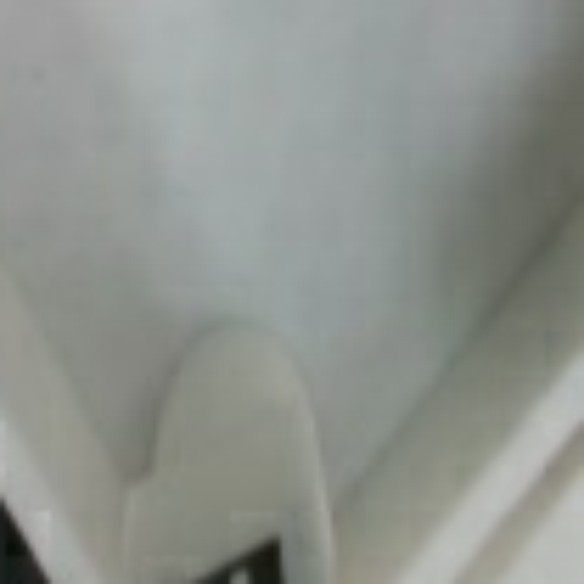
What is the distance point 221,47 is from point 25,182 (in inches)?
1.57

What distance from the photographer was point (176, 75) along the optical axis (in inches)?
6.53

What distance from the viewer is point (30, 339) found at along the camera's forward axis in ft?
0.553

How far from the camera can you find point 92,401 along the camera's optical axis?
0.177m

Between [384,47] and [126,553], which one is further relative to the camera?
[384,47]

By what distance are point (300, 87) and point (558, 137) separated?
51mm

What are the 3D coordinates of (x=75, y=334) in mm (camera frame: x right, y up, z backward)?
(-42, -5, -174)

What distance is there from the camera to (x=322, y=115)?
170 millimetres

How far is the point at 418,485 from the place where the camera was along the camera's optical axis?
17.1cm

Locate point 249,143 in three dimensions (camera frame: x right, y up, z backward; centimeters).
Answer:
(-0.8, 1.6, -16.9)

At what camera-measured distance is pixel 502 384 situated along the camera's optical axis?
167 mm

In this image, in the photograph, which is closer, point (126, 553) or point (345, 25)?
point (126, 553)

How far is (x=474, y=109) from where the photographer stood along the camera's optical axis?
0.563 ft

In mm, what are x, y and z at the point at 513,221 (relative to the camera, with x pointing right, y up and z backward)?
(44, 8, -177)

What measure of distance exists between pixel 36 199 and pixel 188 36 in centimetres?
3.4

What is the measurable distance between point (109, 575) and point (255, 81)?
5.7cm

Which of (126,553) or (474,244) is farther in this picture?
(474,244)

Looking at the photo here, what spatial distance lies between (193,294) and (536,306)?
66mm

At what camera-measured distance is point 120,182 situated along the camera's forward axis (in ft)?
0.554

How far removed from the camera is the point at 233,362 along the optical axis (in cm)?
17.0

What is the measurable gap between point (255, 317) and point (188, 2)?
0.123 ft
